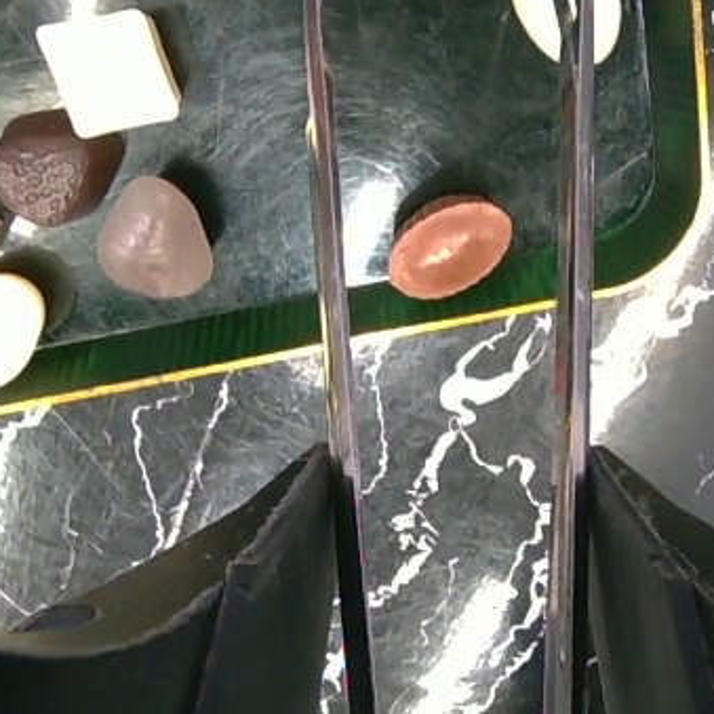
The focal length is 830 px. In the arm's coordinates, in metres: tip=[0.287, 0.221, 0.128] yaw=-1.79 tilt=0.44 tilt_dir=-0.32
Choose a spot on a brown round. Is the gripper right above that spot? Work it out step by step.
Brown round: pixel (451, 243)
Going straight down, the gripper lands at: (445, 282)
Error right in the picture ≈ 0.002 m
Error up in the picture ≈ 0.012 m
Picture right, in the arm's axes = (cos(yaw), sin(yaw)) = (cos(-1.79), sin(-1.79)) = (-0.217, -0.976)
Picture up, in the arm's axes = (-sin(yaw), cos(yaw)) = (0.976, -0.217)
Move = error right · picture right + error up · picture up = 0.002 · (-0.217, -0.976) + 0.012 · (0.976, -0.217) = (0.011, -0.005) m
New position = tip + move = (0.287, 0.221) + (0.011, -0.005) = (0.298, 0.216) m
Length of the move = √(0.011² + (-0.005)²) = 0.012 m
Lined up (within 0.02 m)? 0.012 < 0.02, so yes
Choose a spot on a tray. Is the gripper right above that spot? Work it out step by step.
Tray: pixel (447, 95)
Going straight down, the gripper lands at: (445, 282)
Error right in the picture ≈ 0.002 m
Error up in the picture ≈ 0.050 m
Picture right, in the arm's axes = (cos(yaw), sin(yaw)) = (cos(-1.79), sin(-1.79)) = (-0.217, -0.976)
Picture up, in the arm's axes = (-sin(yaw), cos(yaw)) = (0.976, -0.217)
Move = error right · picture right + error up · picture up = 0.002 · (-0.217, -0.976) + 0.050 · (0.976, -0.217) = (0.048, -0.013) m
New position = tip + move = (0.287, 0.221) + (0.048, -0.013) = (0.335, 0.208) m
Length of the move = √(0.048² + (-0.013)²) = 0.050 m
Lined up (within 0.02 m)? 0.050 ≥ 0.02, so no
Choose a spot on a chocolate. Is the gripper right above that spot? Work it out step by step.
Chocolate: pixel (53, 173)
Going straight down, the gripper lands at: (445, 282)
Error right in the picture ≈ -0.104 m
Error up in the picture ≈ 0.034 m
Picture right, in the arm's axes = (cos(yaw), sin(yaw)) = (cos(-1.79), sin(-1.79)) = (-0.217, -0.976)
Picture up, in the arm's axes = (-sin(yaw), cos(yaw)) = (0.976, -0.217)
Move = error right · picture right + error up · picture up = -0.104 · (-0.217, -0.976) + 0.034 · (0.976, -0.217) = (0.056, 0.094) m
New position = tip + move = (0.287, 0.221) + (0.056, 0.094) = (0.343, 0.315) m
Length of the move = √(0.056² + 0.094²) = 0.109 m
Lined up (within 0.02 m)? 0.109 ≥ 0.02, so no
